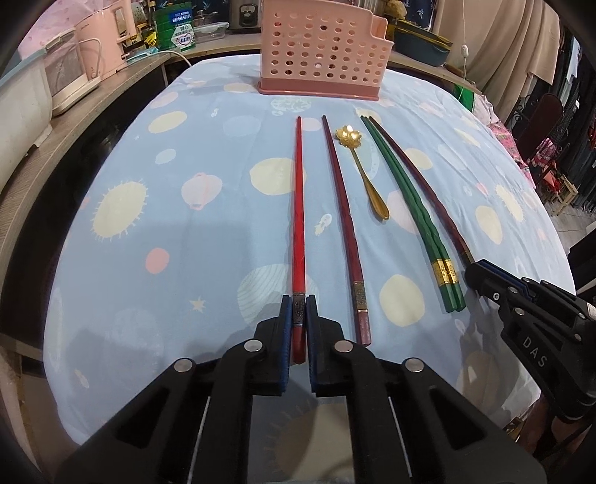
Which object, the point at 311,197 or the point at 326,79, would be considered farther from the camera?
the point at 326,79

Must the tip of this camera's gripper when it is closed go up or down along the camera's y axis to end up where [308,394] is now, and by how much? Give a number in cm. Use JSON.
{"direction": "down", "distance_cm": 4.7}

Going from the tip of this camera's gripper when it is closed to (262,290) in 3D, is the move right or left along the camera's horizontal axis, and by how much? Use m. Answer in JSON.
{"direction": "left", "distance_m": 0.021}

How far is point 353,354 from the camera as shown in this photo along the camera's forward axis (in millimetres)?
69

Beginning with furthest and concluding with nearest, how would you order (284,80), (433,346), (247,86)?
(247,86) > (284,80) > (433,346)

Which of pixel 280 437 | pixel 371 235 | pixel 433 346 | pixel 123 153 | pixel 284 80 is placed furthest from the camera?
pixel 284 80

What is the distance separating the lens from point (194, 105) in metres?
0.24

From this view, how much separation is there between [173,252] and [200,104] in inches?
8.59

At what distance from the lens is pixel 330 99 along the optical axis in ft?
0.88

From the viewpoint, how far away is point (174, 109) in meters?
0.24

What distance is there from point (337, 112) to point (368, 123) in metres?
0.04

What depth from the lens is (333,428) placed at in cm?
9.2

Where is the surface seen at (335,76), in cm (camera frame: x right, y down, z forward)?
(5.1, -22.5, 25.1)

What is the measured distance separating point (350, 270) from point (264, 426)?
0.351 feet

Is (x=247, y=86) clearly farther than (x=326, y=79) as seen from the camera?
Yes

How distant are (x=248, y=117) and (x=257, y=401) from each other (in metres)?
0.26

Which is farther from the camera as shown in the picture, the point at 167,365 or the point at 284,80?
the point at 284,80

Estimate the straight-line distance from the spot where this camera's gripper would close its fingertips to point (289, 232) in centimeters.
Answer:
4.7

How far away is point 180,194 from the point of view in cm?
16.4

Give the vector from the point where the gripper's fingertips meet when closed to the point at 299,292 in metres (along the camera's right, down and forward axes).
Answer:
(0.001, -0.005, 0.000)

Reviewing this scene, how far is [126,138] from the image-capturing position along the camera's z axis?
0.21 meters

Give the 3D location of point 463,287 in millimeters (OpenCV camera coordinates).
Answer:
(127, 35, 140)

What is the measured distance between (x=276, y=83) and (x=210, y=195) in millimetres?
201

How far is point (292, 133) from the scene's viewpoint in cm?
21.4

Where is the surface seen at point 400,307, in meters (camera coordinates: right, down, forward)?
(0.065, 0.042, 0.132)

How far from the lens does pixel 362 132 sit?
0.751 ft

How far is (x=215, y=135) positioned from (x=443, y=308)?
0.831ft
